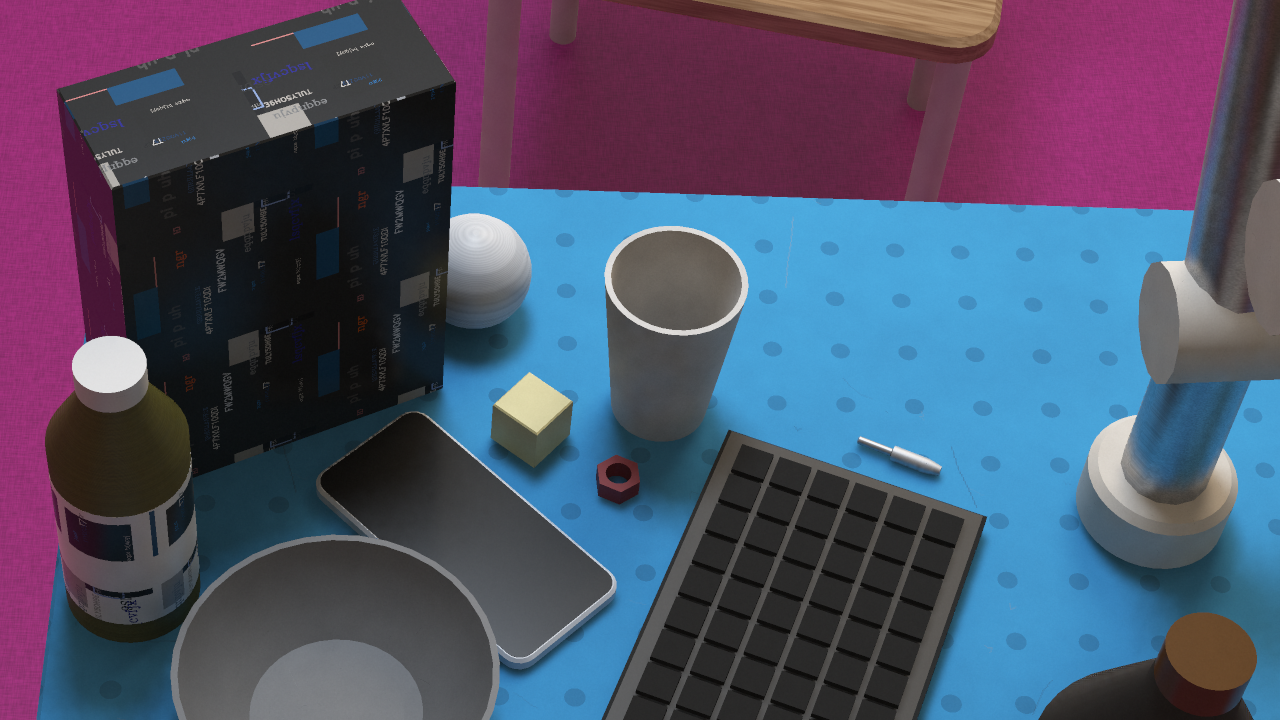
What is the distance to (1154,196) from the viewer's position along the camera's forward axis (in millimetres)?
2734

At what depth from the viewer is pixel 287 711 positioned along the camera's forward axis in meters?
1.179

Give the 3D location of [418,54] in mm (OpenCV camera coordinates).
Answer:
(-95, -131, 1150)

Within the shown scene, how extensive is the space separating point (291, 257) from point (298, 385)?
91 mm

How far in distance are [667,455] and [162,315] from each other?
0.264 m

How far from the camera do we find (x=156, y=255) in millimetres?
1130

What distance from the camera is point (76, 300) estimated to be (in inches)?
99.57

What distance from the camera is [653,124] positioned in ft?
8.985

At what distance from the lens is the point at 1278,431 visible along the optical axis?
1.333m

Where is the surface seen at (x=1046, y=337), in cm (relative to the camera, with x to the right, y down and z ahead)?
(20.6, -1.1, 135.9)

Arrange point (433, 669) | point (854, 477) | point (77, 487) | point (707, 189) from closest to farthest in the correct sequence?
point (77, 487) → point (433, 669) → point (854, 477) → point (707, 189)

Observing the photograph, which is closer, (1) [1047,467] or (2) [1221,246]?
(2) [1221,246]

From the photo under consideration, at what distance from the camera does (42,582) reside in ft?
7.635

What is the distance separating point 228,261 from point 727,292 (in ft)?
0.799

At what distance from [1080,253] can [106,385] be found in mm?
548

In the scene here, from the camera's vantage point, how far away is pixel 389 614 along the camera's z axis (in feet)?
3.948

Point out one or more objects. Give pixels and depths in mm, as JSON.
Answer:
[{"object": "cup", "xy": [672, 297], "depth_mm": 1288}, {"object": "bottle", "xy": [123, 497], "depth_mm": 1115}]

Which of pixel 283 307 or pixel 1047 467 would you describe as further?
pixel 1047 467
